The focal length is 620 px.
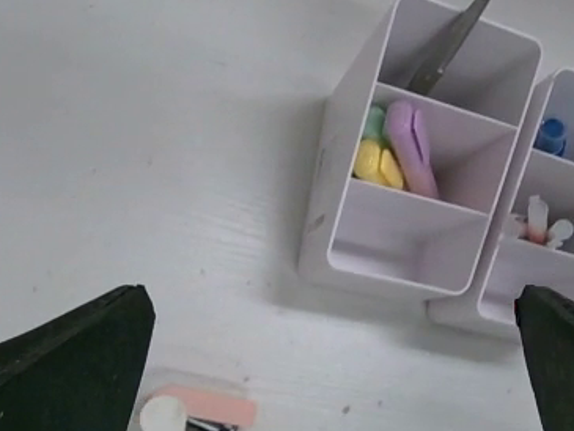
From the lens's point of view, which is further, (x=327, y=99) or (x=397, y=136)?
(x=327, y=99)

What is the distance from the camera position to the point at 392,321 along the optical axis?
0.427 meters

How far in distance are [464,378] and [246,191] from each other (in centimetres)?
20.5

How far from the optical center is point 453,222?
14.94 inches

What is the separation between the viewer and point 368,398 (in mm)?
410

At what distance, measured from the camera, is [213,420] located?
36.5 cm

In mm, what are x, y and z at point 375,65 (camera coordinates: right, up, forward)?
(49, 83, 340)

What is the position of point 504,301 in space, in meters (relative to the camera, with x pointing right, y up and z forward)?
(0.164, -0.065, 0.449)

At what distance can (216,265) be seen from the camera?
0.407 m

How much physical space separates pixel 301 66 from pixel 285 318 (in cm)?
18.3

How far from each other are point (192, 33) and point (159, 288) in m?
0.178

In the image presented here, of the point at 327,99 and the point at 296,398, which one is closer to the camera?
the point at 296,398

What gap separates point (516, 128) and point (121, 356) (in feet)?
0.943

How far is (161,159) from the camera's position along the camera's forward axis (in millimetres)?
414

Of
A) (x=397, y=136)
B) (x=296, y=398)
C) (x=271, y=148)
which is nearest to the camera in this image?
(x=397, y=136)

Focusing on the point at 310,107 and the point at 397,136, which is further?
the point at 310,107

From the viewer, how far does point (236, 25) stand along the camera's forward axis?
449mm

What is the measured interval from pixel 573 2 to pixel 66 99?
43.9 centimetres

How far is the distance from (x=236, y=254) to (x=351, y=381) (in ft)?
0.377

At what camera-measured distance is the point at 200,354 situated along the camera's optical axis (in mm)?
391

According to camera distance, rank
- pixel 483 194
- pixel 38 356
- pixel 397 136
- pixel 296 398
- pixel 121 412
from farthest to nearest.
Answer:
pixel 296 398
pixel 483 194
pixel 397 136
pixel 121 412
pixel 38 356

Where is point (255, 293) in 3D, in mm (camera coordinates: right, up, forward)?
(-20, -51, 409)

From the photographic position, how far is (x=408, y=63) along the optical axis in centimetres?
38.2
